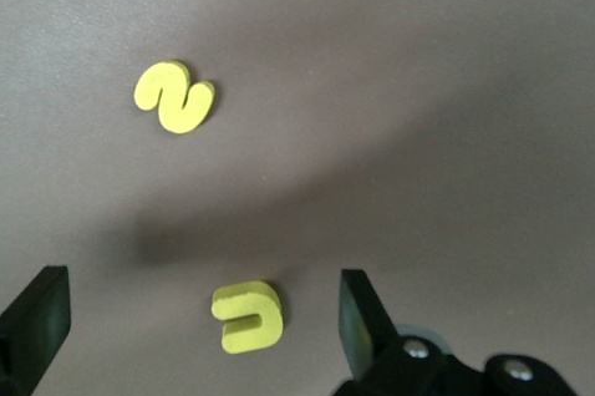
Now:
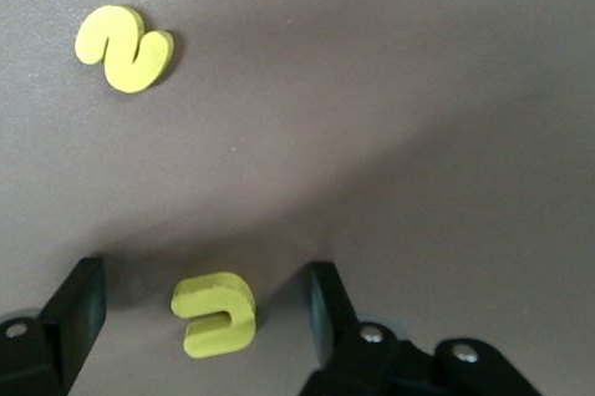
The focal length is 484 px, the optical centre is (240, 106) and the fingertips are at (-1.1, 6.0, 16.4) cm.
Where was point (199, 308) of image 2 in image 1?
[235, 311]
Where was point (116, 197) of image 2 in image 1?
[163, 218]
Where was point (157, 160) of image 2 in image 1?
[199, 186]
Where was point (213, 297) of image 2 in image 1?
[246, 301]
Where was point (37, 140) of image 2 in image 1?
[98, 170]
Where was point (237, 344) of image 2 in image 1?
[267, 341]
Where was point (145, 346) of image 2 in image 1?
[187, 344]
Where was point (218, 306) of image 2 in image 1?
[251, 310]
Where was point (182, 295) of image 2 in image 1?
[220, 300]
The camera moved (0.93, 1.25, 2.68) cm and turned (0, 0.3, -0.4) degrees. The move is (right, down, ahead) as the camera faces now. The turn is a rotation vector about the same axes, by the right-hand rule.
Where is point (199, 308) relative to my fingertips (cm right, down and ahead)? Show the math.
Match in image 1: (235, 311)
Lens distortion: small
With the camera's turn undone = (235, 311) rotated by (0, -0.3, 0.4) degrees = (231, 311)
Parallax in x = 231 - 199 = 32 px
Pixels from centre = 231 - 240 = -9 px
Depth = (focal length * move right - pixels from centre * move ahead) / parallax = (484 * 0.93 - (-9) * 2.68) / 32 = (450.12 - (-24.12)) / 32 = 474.24 / 32 = 14.8 cm
Right of the camera = (x - centre x) * depth / focal length = (199 - 240) * 14.8 / 484 = -1.3 cm
Down from the camera = (y - centre y) * depth / focal length = (308 - 106) * 14.8 / 484 = 6.2 cm
From the fingertips = (right, down, depth) - fingertips = (-1.3, 6.2, 14.8) - (-1.1, 6.0, 16.4) = (-0.2, 0.2, -1.6) cm
Is that point where the fingertips would close? yes
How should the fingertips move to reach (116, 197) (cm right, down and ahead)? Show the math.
Match in image 1: (163, 218)
Lens distortion: small
With the camera's turn undone = (163, 218) rotated by (0, -0.3, 0.4) degrees = (160, 218)
Parallax in x = 160 - 116 = 44 px
Pixels from centre = 160 - 240 = -80 px
Depth = (focal length * move right - pixels from centre * move ahead) / parallax = (484 * 0.93 - (-80) * 2.68) / 44 = (450.12 - (-214.4)) / 44 = 664.52 / 44 = 15.1 cm
Right of the camera = (x - centre x) * depth / focal length = (116 - 240) * 15.1 / 484 = -3.9 cm
Down from the camera = (y - centre y) * depth / focal length = (197 - 106) * 15.1 / 484 = 2.8 cm
From the fingertips = (right, down, depth) - fingertips = (-3.9, 2.8, 15.1) - (-1.1, 6.0, 16.4) = (-2.8, -3.2, -1.3) cm
Is that point where the fingertips would close? no
